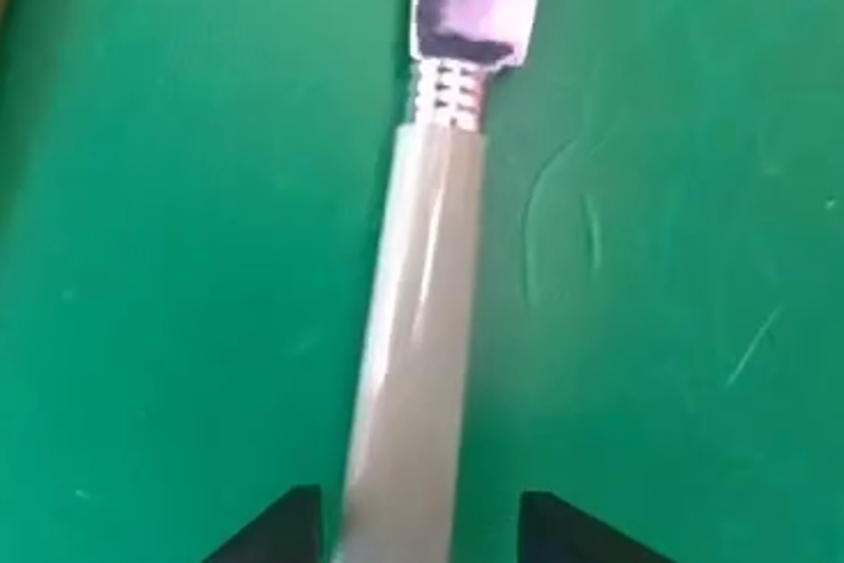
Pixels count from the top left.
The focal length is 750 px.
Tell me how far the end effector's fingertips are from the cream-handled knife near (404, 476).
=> 0.8 cm from the fingertips.
